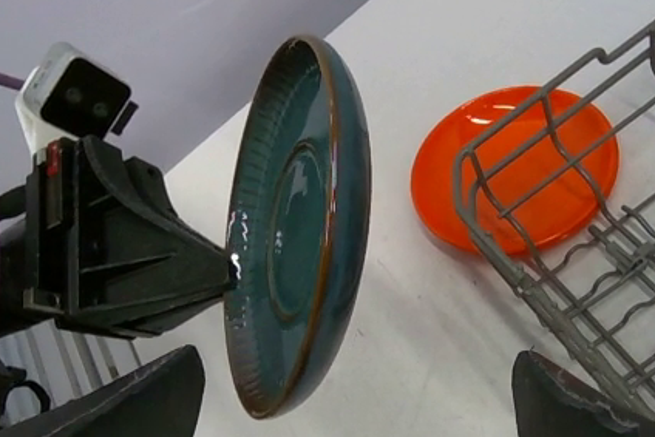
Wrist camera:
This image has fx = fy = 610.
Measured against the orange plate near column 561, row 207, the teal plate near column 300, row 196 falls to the left in the image.
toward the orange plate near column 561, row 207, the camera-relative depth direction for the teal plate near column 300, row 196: farther
